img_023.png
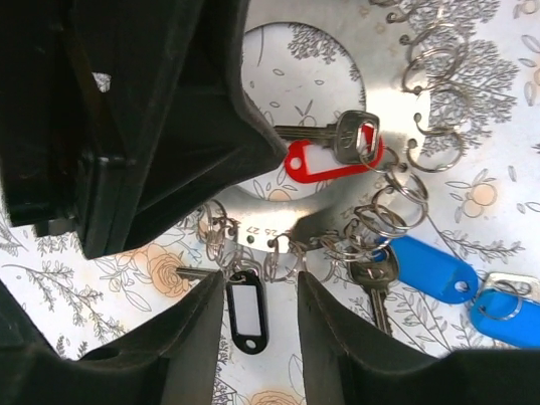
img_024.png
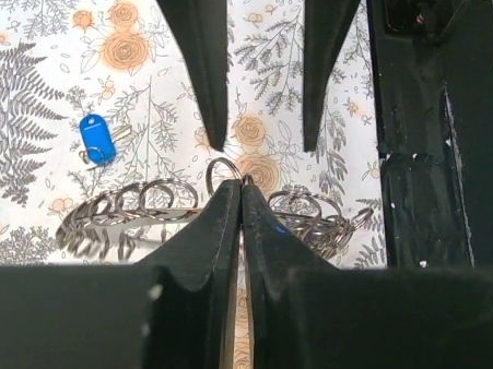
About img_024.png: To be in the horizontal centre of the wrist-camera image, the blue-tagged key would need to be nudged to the right.
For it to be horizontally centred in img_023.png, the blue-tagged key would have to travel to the left.
